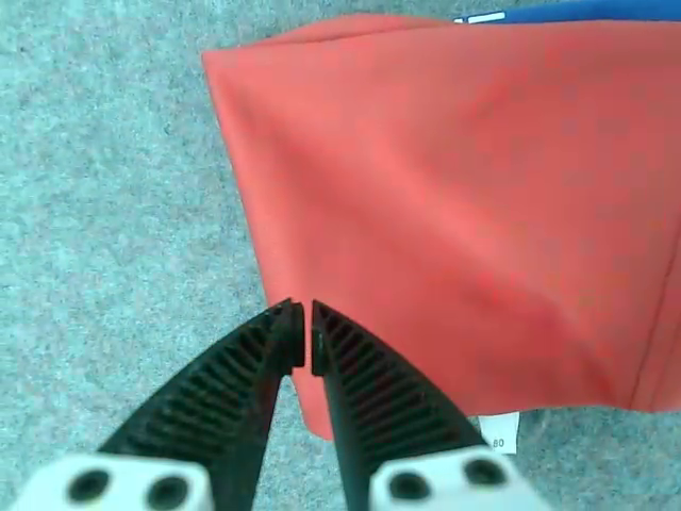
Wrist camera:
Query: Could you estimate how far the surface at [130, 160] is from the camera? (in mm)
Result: The surface at [130, 160] sits 207 millimeters from the camera.
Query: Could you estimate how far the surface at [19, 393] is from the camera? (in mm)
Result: The surface at [19, 393] sits 235 millimeters from the camera.
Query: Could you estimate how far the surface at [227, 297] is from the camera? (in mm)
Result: The surface at [227, 297] sits 221 millimeters from the camera.
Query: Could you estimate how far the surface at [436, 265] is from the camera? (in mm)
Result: The surface at [436, 265] sits 180 millimeters from the camera.
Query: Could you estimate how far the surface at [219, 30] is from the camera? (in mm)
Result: The surface at [219, 30] sits 194 millimeters from the camera.
